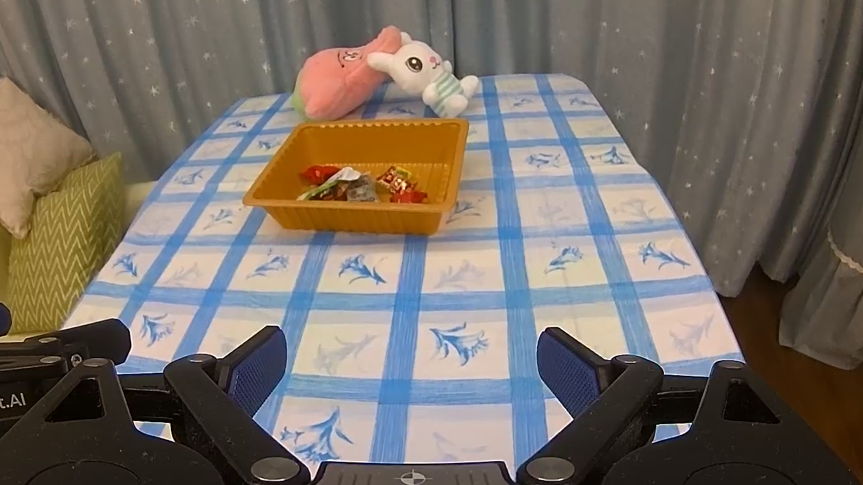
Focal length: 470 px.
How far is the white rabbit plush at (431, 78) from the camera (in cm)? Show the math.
True size ≈ 15.5 cm
Opposite edges: (392, 53), (467, 102)
Apparent size = √((467 − 392)² + (102 − 53)²) = 90 px
Distance from the camera = focal length × true size ÷ apparent size = 470 × 15.5 ÷ 90 = 80.9 cm
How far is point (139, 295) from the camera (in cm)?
53.2
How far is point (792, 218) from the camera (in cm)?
114.4
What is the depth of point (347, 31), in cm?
105.2
